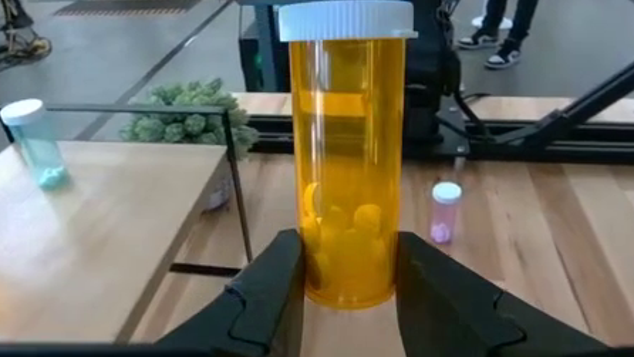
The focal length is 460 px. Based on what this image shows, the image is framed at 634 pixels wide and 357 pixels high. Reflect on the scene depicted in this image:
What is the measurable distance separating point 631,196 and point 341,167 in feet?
1.771

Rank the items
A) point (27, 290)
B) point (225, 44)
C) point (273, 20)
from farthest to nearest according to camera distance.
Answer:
point (225, 44) → point (273, 20) → point (27, 290)

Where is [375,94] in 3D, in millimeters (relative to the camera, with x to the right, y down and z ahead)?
(11, -16, 89)

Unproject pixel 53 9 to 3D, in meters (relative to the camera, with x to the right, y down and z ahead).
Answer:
(-2.722, -1.747, 4.679)

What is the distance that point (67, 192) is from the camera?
0.331m

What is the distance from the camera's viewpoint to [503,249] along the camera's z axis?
45.6 cm

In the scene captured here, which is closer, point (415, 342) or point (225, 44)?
point (415, 342)

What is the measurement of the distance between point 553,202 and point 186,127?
1.328 ft

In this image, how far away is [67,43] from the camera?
3.797 metres

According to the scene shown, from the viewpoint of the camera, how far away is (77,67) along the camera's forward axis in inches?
130.93

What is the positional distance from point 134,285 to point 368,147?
0.206m

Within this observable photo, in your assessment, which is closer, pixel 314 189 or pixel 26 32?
pixel 314 189

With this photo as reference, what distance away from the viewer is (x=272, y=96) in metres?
0.769

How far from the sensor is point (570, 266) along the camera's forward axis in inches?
17.05

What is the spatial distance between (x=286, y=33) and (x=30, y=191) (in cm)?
32.1

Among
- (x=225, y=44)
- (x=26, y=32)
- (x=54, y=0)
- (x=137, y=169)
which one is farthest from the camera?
(x=54, y=0)

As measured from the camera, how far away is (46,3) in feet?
16.057

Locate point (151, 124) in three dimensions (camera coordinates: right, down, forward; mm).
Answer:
(-166, -54, 460)

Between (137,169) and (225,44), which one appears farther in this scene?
(225,44)

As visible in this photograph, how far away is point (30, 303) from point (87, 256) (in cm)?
3.9

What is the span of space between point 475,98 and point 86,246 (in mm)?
601

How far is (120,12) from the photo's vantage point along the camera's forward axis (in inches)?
174.05

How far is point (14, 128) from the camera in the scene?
0.311 m
